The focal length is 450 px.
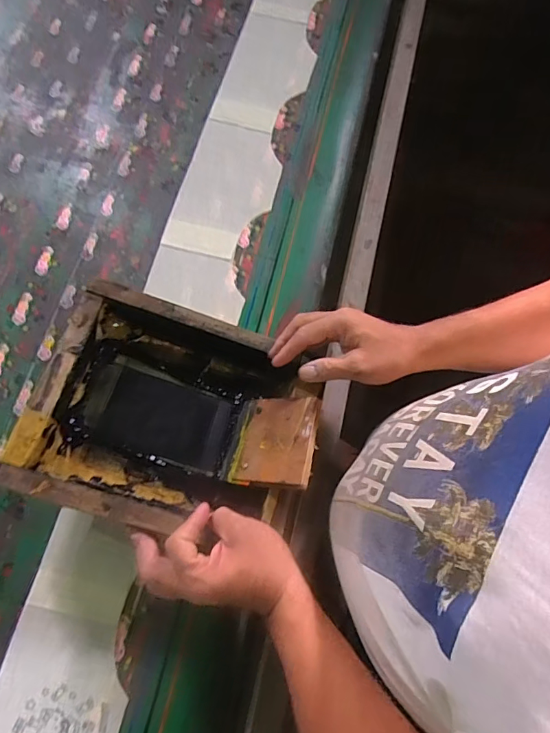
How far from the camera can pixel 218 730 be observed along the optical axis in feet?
1.575

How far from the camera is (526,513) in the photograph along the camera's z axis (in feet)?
0.804

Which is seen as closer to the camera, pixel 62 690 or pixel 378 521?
pixel 378 521

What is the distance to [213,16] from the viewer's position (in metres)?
0.837

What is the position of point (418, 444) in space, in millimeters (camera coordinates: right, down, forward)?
(119, 67, 366)

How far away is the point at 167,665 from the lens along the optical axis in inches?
18.66

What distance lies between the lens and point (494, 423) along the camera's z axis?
308mm

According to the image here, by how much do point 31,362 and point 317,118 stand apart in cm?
57.8

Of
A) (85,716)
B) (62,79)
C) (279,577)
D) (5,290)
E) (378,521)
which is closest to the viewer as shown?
(378,521)

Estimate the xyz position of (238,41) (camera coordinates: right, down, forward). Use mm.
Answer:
(-60, -534, 789)

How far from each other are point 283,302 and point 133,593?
1.354ft

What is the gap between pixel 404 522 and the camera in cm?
32.5

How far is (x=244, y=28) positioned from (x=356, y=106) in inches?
9.22

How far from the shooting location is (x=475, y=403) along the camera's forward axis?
34.5 cm

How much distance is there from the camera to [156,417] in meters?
0.530

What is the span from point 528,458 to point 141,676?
452mm

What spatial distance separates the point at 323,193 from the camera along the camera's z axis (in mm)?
711

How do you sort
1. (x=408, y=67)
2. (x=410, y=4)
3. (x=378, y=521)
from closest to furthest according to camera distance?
(x=378, y=521) < (x=408, y=67) < (x=410, y=4)

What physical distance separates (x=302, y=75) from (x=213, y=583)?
0.785 meters

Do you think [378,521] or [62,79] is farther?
[62,79]

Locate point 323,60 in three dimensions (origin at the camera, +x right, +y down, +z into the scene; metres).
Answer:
(0.083, -0.516, 0.807)

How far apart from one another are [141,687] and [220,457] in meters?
0.257

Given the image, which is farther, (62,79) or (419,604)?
(62,79)
